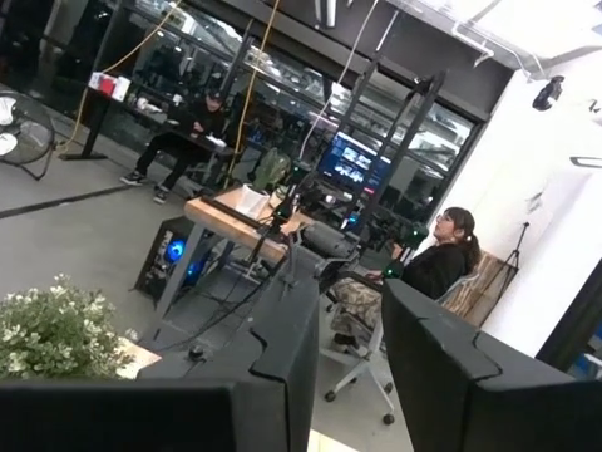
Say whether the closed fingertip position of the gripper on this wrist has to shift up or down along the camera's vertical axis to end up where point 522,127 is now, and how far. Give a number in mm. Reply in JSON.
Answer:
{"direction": "up", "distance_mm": 1005}

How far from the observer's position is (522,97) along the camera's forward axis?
12.939 ft

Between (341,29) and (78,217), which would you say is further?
(341,29)

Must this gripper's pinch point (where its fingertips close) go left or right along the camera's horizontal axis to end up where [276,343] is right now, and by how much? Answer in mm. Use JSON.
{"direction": "left", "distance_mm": 18}

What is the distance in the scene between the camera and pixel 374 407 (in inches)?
104.88

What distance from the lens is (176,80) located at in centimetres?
469.2

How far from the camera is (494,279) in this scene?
442.6 centimetres

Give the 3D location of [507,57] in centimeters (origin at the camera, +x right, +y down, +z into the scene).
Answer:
(202.3, -165.3, 388.8)

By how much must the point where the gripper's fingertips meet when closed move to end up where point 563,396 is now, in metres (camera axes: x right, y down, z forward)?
(0.012, -0.003, -0.070)

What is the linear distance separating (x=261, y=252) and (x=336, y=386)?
1.246 meters

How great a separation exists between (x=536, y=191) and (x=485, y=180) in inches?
19.53

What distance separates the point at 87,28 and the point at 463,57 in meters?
4.161

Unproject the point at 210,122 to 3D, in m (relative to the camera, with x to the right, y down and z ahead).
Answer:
(-1.036, -1.185, 4.702)

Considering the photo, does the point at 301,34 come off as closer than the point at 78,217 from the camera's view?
No

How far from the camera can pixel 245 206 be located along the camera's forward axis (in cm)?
213.5

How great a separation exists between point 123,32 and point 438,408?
18.050 ft

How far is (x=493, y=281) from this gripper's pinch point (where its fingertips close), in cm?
485.8

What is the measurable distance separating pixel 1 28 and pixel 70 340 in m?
5.857

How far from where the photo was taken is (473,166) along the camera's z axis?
4.132 metres

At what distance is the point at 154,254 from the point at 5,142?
6.804 ft

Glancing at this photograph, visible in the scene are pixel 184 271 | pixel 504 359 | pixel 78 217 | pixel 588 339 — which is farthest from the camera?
pixel 78 217

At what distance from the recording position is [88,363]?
49.4 cm

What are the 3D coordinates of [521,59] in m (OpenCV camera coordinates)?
(2.137, -1.613, 3.843)

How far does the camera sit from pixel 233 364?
0.206 ft

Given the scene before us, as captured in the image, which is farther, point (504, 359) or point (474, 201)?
point (474, 201)

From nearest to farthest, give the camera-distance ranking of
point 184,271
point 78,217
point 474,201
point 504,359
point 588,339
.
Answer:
1. point 504,359
2. point 588,339
3. point 184,271
4. point 78,217
5. point 474,201

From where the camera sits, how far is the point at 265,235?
192.4 cm
